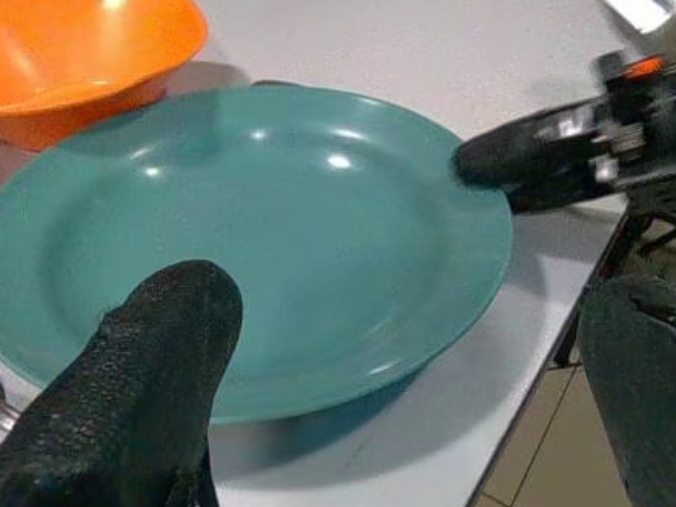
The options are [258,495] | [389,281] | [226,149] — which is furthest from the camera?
[226,149]

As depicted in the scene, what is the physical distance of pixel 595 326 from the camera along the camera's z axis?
0.095 meters

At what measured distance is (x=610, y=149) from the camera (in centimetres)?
25.7

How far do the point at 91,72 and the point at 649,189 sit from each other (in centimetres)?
35.6

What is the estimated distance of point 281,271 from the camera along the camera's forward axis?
283 millimetres

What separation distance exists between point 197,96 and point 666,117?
0.798 ft

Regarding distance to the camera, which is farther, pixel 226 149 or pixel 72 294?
pixel 226 149

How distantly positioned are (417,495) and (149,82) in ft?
0.818

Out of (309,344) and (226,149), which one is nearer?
(309,344)

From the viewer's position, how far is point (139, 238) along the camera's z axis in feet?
0.988

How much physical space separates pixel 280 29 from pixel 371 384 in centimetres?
39.6

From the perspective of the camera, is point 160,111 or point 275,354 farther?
point 160,111

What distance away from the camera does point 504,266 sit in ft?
0.808

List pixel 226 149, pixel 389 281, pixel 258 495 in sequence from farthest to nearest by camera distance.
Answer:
pixel 226 149 > pixel 389 281 > pixel 258 495

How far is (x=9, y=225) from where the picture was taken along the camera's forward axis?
0.901 feet

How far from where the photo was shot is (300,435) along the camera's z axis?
22.8 centimetres

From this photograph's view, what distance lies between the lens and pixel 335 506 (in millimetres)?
210

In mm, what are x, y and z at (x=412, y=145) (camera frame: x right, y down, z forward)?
(39, -57, 330)

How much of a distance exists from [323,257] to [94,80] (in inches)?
9.52

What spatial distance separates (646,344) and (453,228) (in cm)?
20.7

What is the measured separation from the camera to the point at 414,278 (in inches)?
10.73

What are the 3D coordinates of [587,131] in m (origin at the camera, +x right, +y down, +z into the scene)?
(0.103, -0.051, 0.256)

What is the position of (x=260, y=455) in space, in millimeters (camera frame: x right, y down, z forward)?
(-27, 71, 221)
